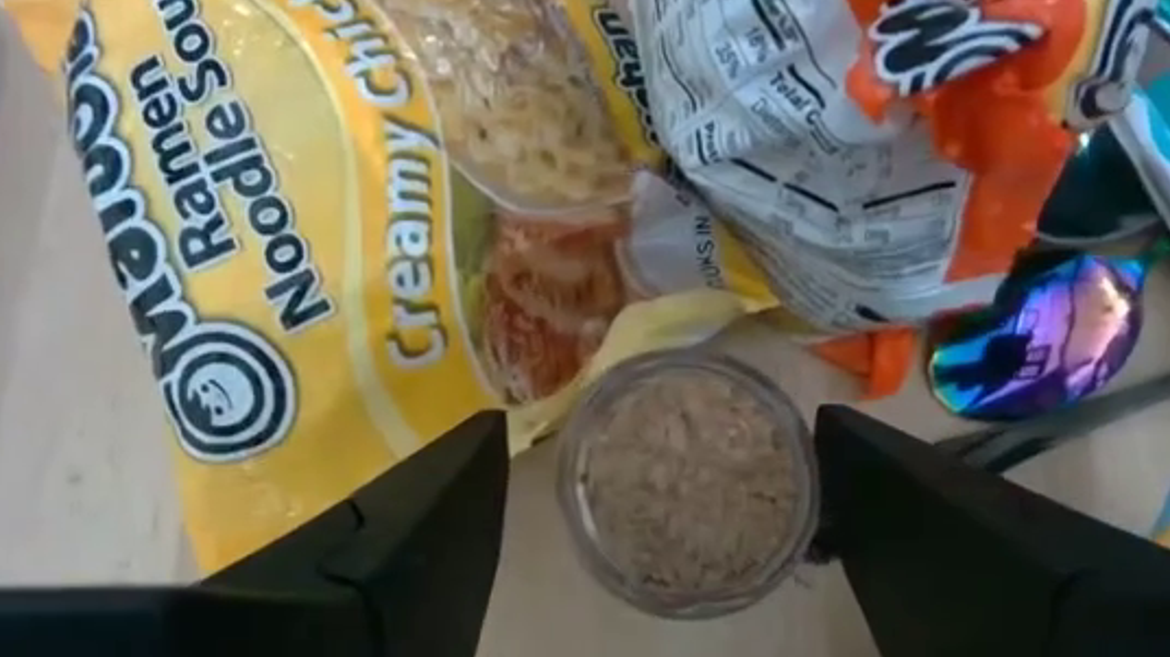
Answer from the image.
So how far away from us is the small grain-filled jar in this picture?
a. 285 millimetres
b. 97 millimetres
c. 166 millimetres

b.

How wide does the hand have to open to take the small grain-filled jar?
a. 25 millimetres
b. 18 millimetres
c. 13 millimetres
d. 36 millimetres

d.

What's farther from the viewpoint: the orange packet at pixel <913, 105> or the yellow ramen packet at pixel <304, 234>?
a. the orange packet
b. the yellow ramen packet

b.

